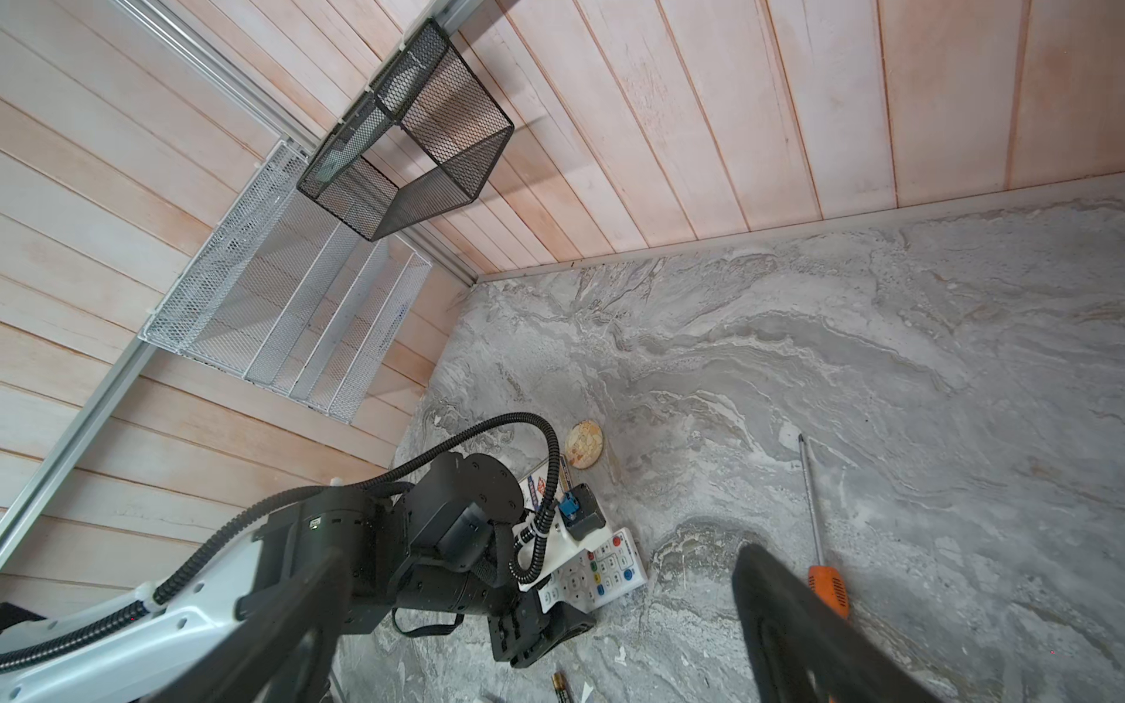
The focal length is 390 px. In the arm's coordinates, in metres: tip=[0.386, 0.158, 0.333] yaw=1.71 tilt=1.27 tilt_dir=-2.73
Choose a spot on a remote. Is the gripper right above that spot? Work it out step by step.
Remote: at (603, 572)
Spot straight below the gripper: (817, 654)
Offset right in the image ≈ -0.159 m
Offset up in the image ≈ 0.069 m
Image right, in the arm's axes = (cos(yaw), sin(yaw)) = (cos(1.71), sin(1.71)) = (-0.139, 0.990)
Image up, in the arm's axes = (-sin(yaw), cos(yaw)) = (-0.990, -0.139)
Move = offset right × image right + offset up × image up = -0.159 × (-0.139, 0.990) + 0.069 × (-0.990, -0.139) = (-0.046, -0.167) m
Target = tip + move = (0.386, 0.158) + (-0.046, -0.167) = (0.340, -0.009) m
Distance to move = √((-0.046)² + (-0.167)²) = 0.173 m
Lined up (within 0.02 m)? 0.173 ≥ 0.02, so no
